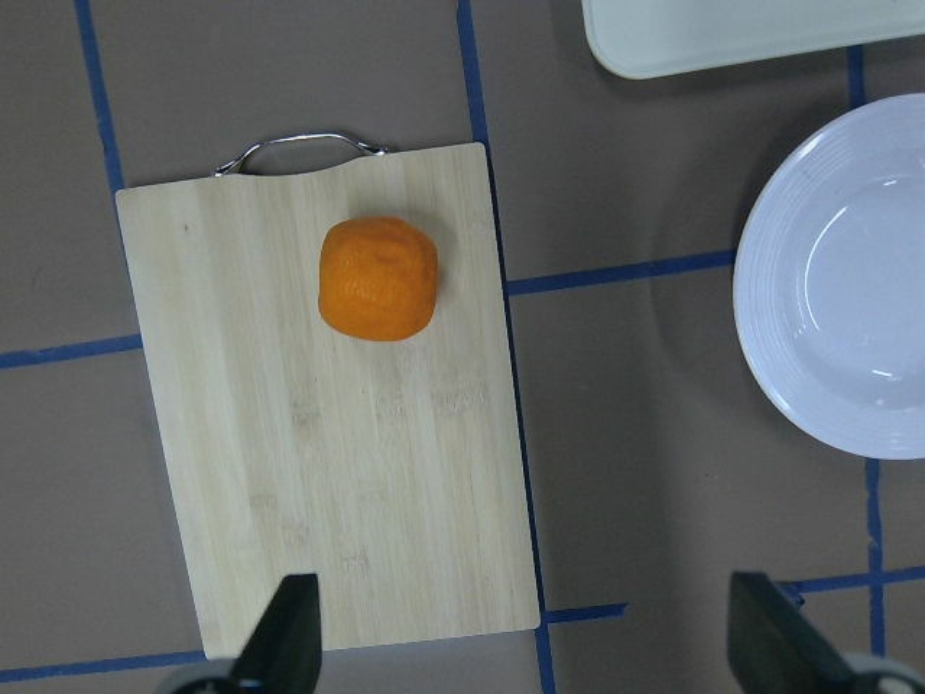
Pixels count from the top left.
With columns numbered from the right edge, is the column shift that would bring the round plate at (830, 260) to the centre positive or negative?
positive

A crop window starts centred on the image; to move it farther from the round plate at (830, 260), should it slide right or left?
left

